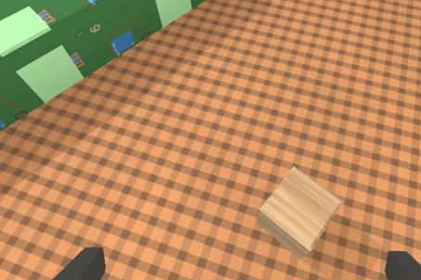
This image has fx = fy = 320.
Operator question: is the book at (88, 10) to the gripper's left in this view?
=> yes
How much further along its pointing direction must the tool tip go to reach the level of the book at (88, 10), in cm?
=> around 6.6 cm
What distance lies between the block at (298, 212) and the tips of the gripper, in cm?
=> around 2.3 cm
